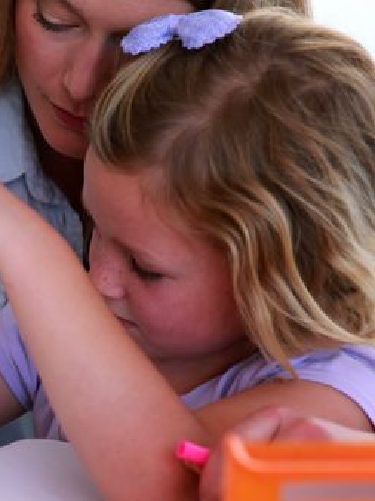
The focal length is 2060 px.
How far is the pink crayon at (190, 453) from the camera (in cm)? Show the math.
Edges: (175, 449), (208, 460)
Actual span ≈ 2.0 cm
Span in pixels = sqrt((208 - 175)^2 + (460 - 449)^2) = 35 px
Distance = focal length * actual span / span in pixels = 2060 * 2.0 / 35 = 117.7 cm
